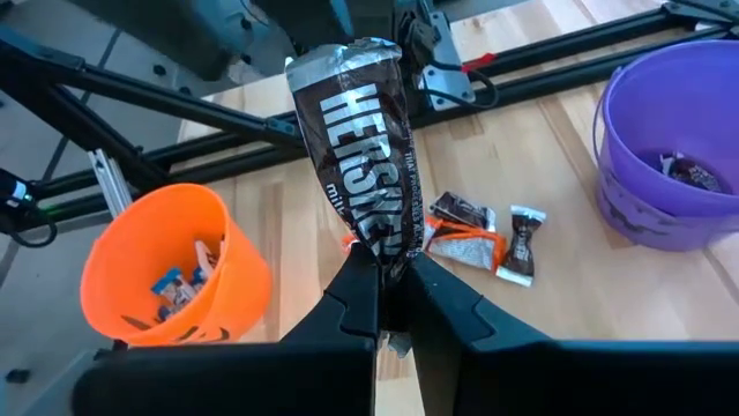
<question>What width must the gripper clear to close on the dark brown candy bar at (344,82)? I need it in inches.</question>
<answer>1.0 inches</answer>
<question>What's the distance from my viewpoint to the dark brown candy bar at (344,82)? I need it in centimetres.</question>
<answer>9.0 centimetres</answer>
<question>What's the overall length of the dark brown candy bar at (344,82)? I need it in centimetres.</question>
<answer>5.1 centimetres</answer>
